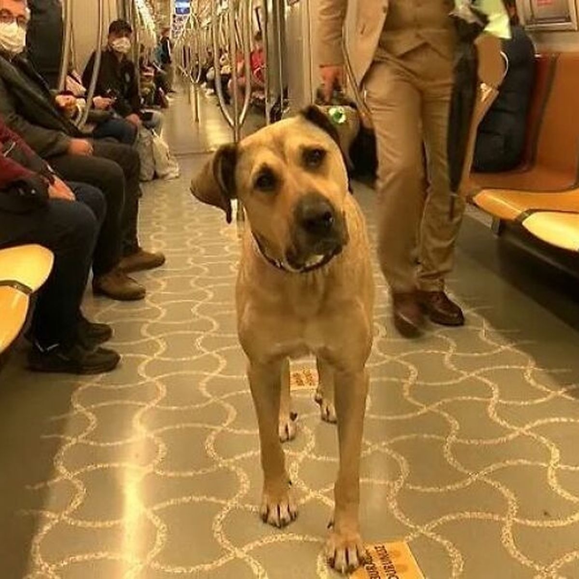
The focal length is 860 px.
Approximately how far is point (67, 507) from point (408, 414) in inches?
38.3

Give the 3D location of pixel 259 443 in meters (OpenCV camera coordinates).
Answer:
(-0.08, 0.41, 2.29)

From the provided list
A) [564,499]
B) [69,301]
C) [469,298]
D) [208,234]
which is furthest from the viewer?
[208,234]

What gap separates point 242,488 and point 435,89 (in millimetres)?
1542

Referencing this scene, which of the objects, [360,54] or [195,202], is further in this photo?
[195,202]

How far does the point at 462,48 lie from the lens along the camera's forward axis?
2824 mm

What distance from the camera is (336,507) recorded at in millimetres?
1797

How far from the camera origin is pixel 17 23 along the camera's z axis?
10.8ft

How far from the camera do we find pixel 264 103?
23.6 ft

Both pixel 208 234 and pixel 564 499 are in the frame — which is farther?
pixel 208 234

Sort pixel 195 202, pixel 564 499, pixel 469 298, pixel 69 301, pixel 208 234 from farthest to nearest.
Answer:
pixel 195 202 > pixel 208 234 > pixel 469 298 > pixel 69 301 > pixel 564 499

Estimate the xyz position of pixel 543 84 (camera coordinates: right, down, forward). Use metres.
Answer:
(1.15, -0.93, 3.90)

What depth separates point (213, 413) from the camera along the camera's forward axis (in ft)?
8.23

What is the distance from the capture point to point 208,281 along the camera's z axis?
3908 mm

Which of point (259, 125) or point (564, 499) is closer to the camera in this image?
point (564, 499)

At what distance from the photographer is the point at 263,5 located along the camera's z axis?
588cm

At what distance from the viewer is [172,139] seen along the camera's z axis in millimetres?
9406

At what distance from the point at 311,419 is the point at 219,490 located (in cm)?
45

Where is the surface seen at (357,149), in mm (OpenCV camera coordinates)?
(466, -956, 5840)

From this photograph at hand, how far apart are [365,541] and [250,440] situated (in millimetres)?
576

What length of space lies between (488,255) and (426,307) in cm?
97

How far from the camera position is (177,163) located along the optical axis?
768 cm

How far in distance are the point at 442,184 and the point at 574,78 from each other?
974 mm
